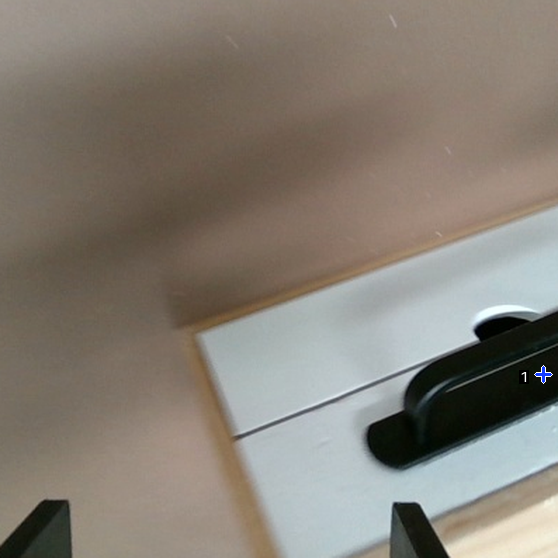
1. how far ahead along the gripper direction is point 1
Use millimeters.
100
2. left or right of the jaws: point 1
right
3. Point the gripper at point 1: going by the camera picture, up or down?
up
